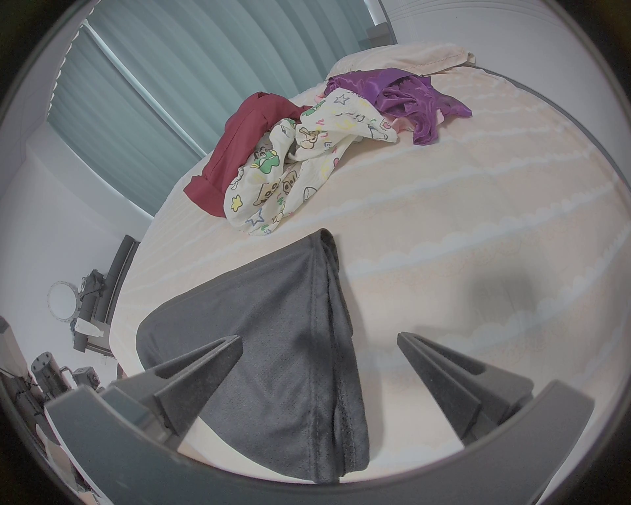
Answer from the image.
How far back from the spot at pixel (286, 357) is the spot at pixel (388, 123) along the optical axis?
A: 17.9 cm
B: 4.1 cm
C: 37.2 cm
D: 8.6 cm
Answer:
D
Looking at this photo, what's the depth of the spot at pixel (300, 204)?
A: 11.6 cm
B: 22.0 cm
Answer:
B
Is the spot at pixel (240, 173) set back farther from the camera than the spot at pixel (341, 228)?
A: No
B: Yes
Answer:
B
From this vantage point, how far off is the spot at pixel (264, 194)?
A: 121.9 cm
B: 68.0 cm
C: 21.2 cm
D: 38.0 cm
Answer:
C
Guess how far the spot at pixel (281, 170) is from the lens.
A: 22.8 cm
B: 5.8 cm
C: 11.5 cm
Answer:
A
